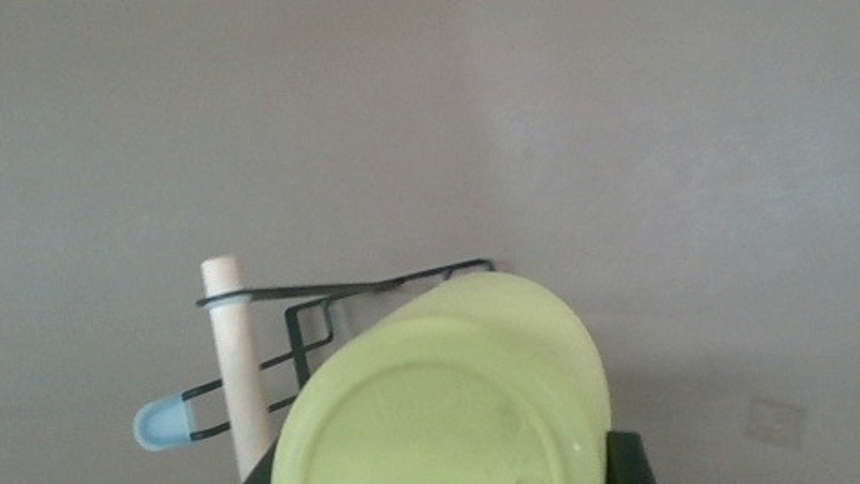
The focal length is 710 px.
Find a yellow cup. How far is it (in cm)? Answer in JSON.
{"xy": [440, 463], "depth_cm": 12.4}
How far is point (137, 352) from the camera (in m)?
0.454
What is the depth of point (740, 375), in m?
0.381
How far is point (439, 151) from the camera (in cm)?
42.4
